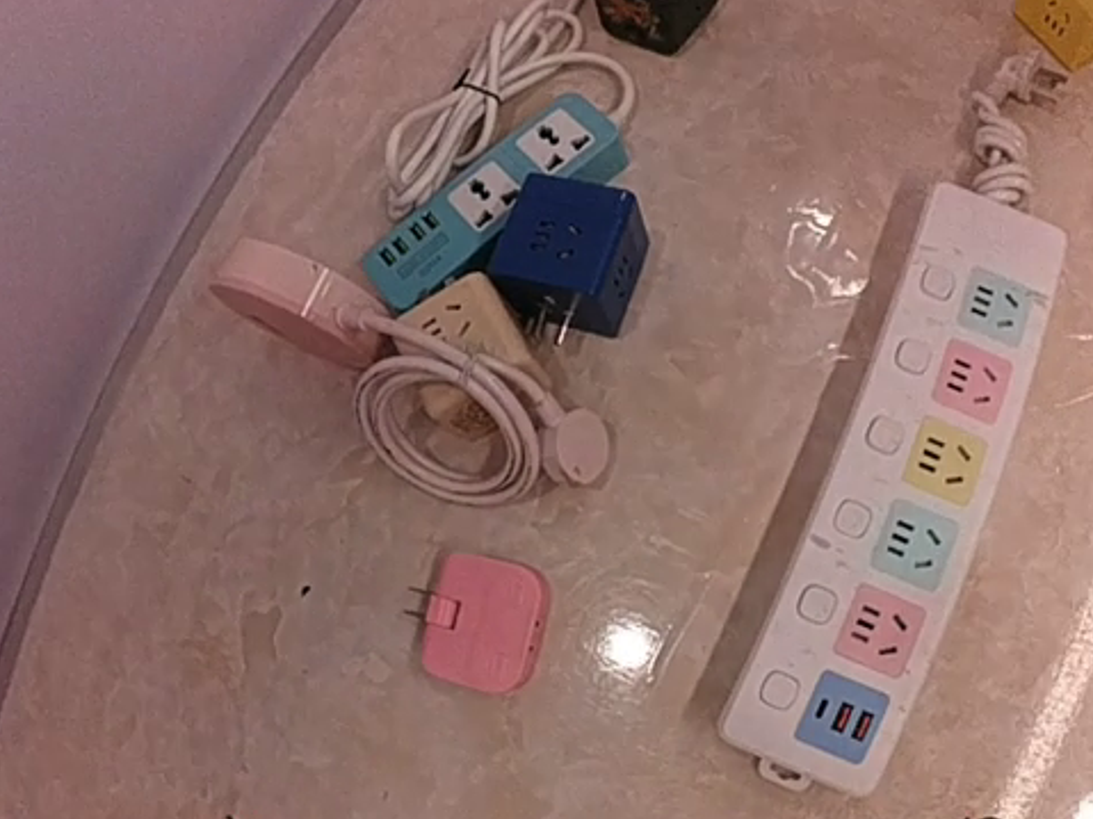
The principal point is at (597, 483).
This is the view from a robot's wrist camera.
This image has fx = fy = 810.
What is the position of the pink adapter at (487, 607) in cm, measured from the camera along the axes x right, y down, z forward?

[-5.5, 6.2, 39.2]

